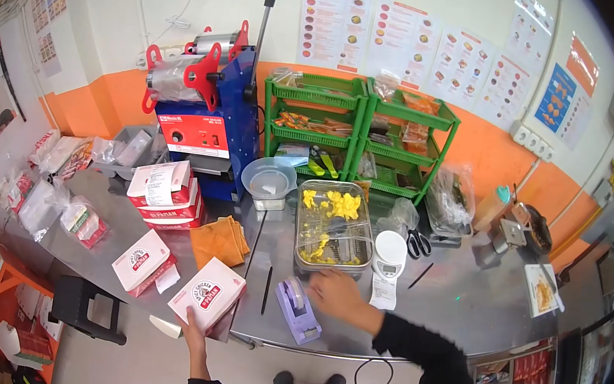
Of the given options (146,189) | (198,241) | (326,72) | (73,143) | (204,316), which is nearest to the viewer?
(204,316)

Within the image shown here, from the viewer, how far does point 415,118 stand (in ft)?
2.166

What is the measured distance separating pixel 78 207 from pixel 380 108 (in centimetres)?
103.2

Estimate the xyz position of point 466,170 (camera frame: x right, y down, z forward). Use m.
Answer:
(0.604, -0.091, 0.747)

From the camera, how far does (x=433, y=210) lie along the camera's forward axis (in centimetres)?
76.0

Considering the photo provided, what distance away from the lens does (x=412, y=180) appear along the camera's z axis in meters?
0.906

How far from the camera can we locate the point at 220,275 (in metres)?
0.518

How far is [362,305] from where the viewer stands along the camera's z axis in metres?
0.375

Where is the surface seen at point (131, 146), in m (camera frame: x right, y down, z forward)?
(-0.715, -0.206, 0.774)

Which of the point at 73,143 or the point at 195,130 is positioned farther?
the point at 73,143

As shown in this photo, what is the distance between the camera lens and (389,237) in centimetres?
66.3

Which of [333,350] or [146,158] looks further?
[146,158]

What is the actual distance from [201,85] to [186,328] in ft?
1.735

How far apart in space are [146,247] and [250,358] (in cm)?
102.4

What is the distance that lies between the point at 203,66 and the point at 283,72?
31.0 cm

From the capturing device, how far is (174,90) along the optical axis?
16.11 inches

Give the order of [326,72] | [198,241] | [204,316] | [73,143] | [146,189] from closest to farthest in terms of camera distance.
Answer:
[204,316] → [146,189] → [198,241] → [326,72] → [73,143]

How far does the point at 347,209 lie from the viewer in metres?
0.731

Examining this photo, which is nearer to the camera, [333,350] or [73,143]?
[333,350]

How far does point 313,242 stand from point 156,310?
110.7cm

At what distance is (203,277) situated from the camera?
50.8 centimetres

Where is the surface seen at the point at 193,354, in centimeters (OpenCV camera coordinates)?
(-22.8, 33.2, 36.3)

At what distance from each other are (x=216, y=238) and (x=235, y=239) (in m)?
0.056
